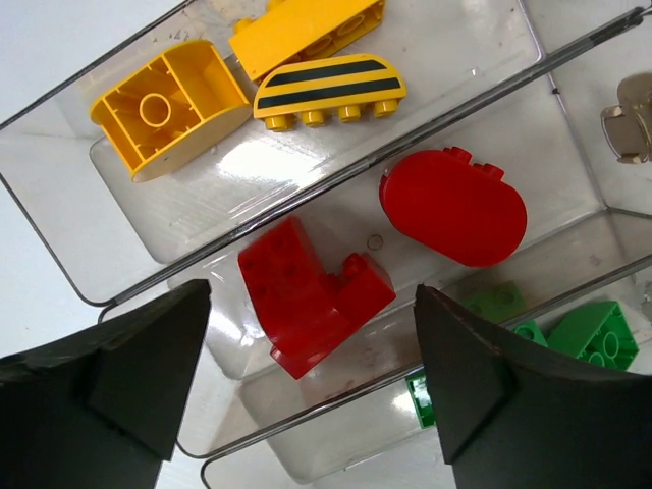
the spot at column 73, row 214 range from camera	180 mm
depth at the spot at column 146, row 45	145 mm
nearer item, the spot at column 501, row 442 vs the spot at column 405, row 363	the spot at column 501, row 442
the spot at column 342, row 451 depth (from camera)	237 mm
